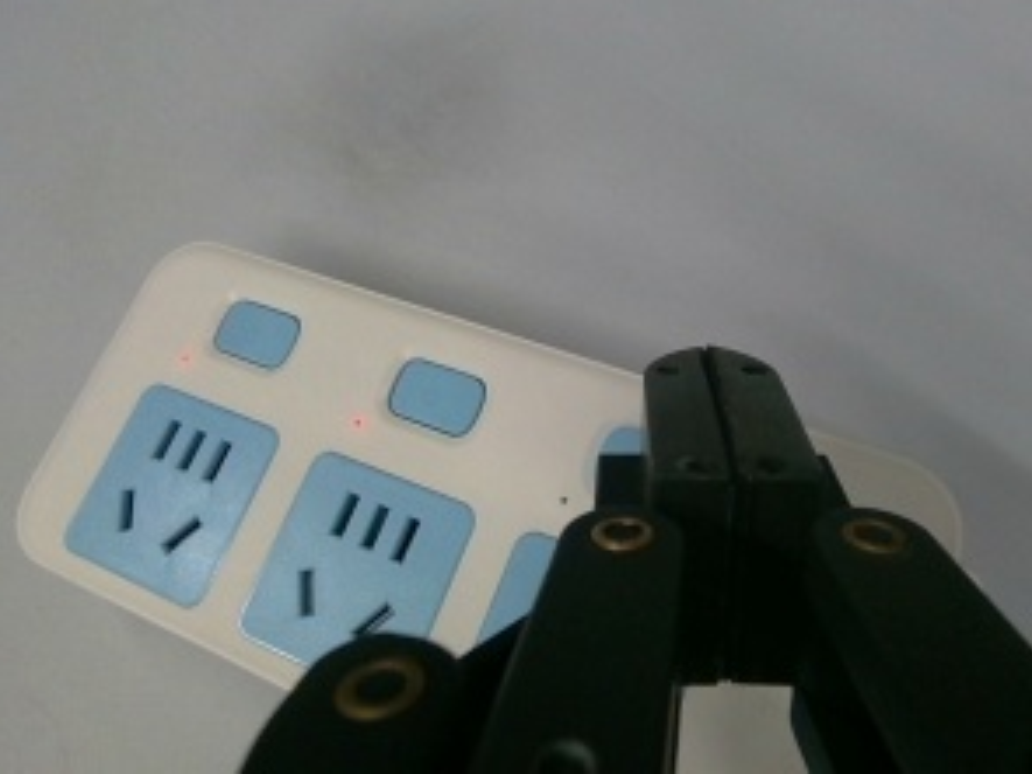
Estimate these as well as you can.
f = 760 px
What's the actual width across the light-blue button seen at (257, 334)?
1.2 cm

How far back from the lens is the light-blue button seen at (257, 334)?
15.0 cm

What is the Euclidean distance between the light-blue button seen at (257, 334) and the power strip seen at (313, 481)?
3.4 cm

